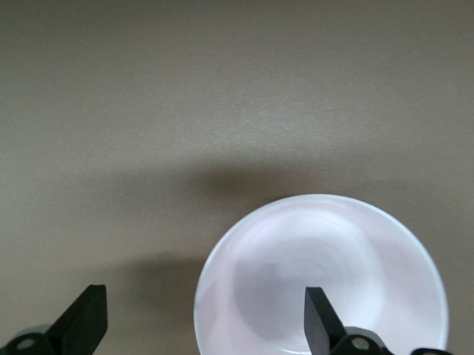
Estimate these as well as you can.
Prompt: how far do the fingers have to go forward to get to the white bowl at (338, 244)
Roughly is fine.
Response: 33 mm.

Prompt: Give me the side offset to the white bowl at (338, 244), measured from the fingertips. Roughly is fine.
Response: Right 75 mm.

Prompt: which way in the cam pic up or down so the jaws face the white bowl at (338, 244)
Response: Up.

